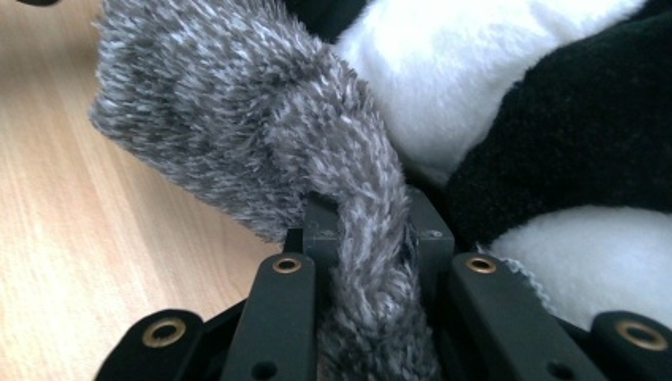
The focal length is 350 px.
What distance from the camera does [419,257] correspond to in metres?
0.076

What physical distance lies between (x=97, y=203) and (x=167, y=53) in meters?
0.098

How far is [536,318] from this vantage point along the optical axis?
0.186 feet

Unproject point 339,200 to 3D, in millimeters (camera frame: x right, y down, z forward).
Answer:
(1, 3, 85)

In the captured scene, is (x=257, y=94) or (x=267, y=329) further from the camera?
(x=257, y=94)

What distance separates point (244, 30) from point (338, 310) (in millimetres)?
73

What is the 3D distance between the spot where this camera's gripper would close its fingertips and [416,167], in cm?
2.3

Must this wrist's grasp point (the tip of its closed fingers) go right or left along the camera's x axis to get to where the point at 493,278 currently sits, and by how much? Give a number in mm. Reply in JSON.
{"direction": "right", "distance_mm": 22}

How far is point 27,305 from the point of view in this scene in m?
0.138

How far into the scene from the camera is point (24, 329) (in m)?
0.135

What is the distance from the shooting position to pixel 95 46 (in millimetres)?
190

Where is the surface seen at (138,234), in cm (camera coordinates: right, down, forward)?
(-8.5, 1.9, 14.8)

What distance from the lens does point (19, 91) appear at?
17.9 centimetres

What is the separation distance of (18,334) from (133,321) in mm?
45

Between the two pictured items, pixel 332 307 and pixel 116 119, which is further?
pixel 116 119

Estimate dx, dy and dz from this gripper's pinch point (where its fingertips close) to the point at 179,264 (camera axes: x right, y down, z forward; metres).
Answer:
(-0.074, 0.024, 0.031)

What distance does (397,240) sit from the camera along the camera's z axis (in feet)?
0.258

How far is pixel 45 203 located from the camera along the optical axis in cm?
15.4

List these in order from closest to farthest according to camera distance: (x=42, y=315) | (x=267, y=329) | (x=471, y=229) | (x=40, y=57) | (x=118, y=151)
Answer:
(x=267, y=329) → (x=471, y=229) → (x=42, y=315) → (x=118, y=151) → (x=40, y=57)

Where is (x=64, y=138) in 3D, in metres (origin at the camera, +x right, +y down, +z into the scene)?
(-0.133, -0.025, 0.167)

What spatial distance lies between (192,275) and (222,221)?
2.5 centimetres

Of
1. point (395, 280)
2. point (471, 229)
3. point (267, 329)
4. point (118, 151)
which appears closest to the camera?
point (267, 329)

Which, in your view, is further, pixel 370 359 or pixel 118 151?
pixel 118 151

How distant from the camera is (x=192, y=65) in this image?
0.091 m

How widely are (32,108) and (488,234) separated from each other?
21.9 centimetres

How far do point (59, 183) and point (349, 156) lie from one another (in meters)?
0.151

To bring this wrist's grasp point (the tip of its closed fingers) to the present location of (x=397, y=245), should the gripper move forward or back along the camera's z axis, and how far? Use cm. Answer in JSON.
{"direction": "back", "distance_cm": 3.4}
